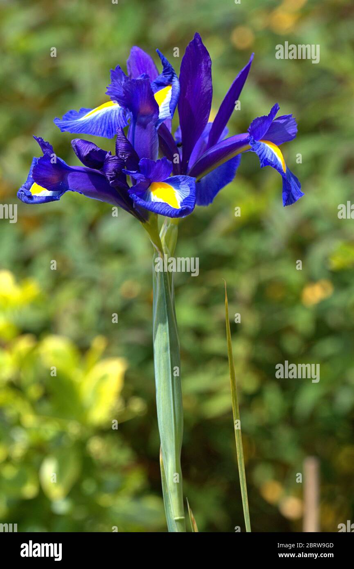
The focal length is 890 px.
Find the depth of the point at [97, 159].
A: 6.5 in
B: 9.2 in
C: 12.9 in
D: 4.7 in
Answer: C
From the camera, how far is the upright purple standard petal near [194, 96]?
A: 5.2 in
B: 8.3 in
C: 21.3 in
D: 13.3 in
Answer: D
Find the depth of the blue iris flower near [154, 136].
A: 19.2 in
B: 5.8 in
C: 8.7 in
D: 12.9 in
Answer: D
